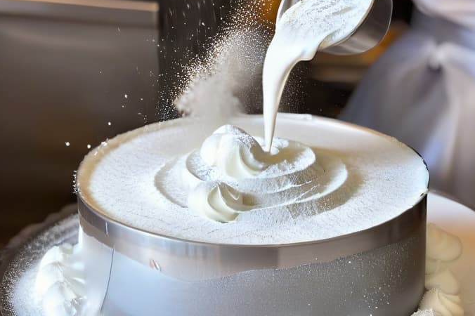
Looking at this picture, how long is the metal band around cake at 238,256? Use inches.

7.9 inches

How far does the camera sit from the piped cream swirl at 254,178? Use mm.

881 millimeters

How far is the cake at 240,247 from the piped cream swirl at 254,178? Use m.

0.084 meters

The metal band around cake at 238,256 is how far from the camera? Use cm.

81.0 centimeters

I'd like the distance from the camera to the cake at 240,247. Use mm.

808 millimeters

